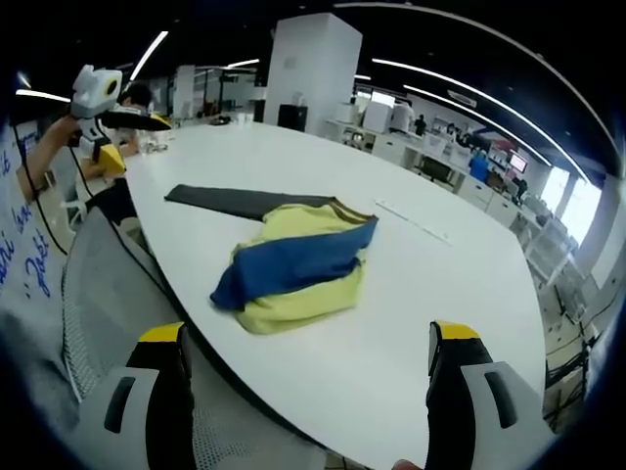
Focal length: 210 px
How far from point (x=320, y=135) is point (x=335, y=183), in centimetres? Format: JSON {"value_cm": 260.6}
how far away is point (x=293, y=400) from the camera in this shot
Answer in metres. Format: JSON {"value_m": 0.188}
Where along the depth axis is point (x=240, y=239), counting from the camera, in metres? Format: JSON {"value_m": 0.398}
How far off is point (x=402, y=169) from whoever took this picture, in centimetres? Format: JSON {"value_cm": 101.2}
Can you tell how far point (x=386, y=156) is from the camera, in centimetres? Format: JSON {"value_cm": 225.1}
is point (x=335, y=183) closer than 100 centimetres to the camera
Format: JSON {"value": true}
